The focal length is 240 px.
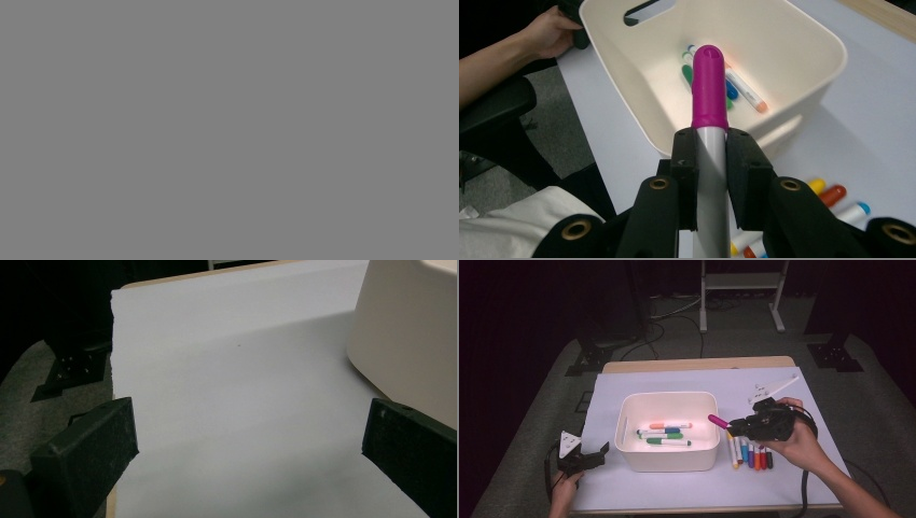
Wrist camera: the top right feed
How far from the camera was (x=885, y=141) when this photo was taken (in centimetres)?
29.3

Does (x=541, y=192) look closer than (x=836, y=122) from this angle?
No

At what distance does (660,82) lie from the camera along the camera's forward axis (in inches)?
15.20

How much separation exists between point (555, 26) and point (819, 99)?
40.8 cm

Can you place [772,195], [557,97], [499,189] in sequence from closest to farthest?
[772,195] < [499,189] < [557,97]

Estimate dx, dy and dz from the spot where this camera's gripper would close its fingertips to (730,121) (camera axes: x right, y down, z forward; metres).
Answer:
(0.052, -0.018, 0.221)

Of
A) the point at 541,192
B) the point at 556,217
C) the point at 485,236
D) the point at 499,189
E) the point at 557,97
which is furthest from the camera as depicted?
the point at 557,97

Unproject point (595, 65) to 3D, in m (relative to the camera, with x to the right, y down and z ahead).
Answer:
(-0.172, -0.118, 0.437)

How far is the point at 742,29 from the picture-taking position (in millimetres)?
317

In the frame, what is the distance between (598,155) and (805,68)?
0.291 meters

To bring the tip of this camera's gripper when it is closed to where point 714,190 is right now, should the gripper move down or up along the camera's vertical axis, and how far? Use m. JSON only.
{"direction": "down", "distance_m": 0.018}

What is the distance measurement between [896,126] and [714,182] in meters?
0.333

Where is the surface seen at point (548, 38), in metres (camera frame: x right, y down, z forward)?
(-0.237, -0.154, 0.399)

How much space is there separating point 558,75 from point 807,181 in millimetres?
1585

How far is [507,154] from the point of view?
0.451 meters

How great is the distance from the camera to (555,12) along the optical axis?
385 mm

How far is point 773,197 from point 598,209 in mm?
383

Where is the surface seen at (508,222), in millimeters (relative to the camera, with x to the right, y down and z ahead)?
(-273, 142, 354)

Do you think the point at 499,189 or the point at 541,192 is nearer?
the point at 541,192

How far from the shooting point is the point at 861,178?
27.6cm

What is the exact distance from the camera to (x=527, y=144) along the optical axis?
474mm

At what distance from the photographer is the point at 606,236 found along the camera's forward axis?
0.059 metres

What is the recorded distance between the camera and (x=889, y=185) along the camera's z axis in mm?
268

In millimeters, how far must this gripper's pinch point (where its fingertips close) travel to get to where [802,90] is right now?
205

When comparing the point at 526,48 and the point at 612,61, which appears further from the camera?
the point at 526,48

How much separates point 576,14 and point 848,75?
436 millimetres

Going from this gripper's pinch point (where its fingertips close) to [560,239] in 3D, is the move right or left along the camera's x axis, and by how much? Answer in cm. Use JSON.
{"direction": "left", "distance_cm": 3.7}
